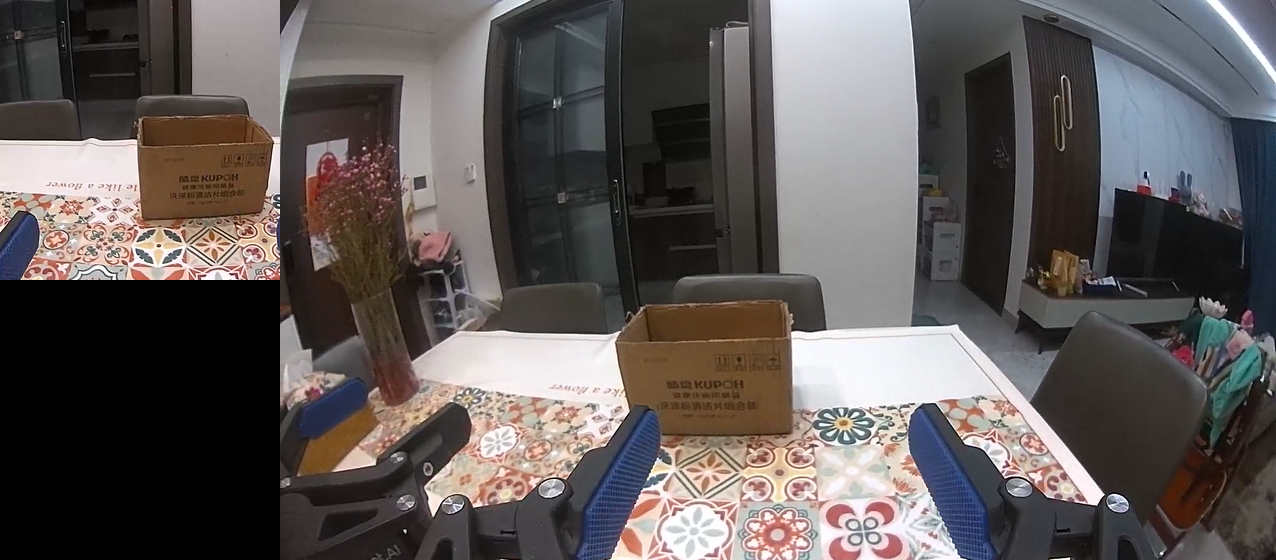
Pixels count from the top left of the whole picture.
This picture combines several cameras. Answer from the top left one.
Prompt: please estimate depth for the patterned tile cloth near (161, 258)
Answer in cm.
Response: The patterned tile cloth near (161, 258) sits about 43.4 centimetres away.

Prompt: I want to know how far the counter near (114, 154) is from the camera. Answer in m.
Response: Approximately 0.790 metres.

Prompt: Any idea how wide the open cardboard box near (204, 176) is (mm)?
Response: roughly 230 millimetres

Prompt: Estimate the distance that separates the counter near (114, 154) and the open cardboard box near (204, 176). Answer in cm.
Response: Roughly 36.3 centimetres in a straight line.

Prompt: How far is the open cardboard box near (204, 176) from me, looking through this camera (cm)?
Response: The camera is 48.8 centimetres from the open cardboard box near (204, 176).

